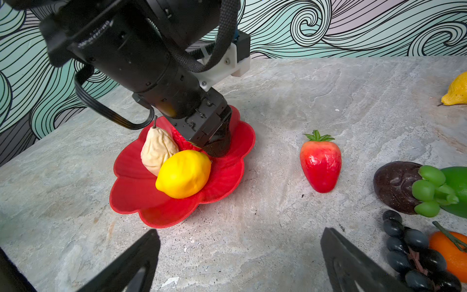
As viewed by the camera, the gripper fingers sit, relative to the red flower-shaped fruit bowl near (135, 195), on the right.
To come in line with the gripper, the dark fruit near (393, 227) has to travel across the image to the left.
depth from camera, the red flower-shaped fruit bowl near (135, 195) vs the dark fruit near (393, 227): farther
